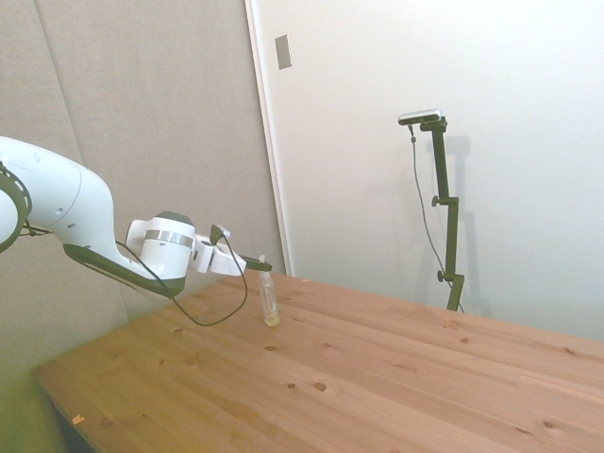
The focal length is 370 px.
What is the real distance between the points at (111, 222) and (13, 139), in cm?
17.5
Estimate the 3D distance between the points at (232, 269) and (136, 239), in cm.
21.4
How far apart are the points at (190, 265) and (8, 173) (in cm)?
45.5
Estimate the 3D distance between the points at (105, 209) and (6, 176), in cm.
17.3
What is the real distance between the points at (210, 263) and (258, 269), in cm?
15.2
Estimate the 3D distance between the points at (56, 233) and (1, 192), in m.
0.19
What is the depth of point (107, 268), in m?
0.63
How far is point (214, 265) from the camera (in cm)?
83.6
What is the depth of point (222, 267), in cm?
83.7
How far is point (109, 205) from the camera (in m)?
0.60
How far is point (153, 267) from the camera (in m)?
0.73
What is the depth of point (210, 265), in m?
0.84
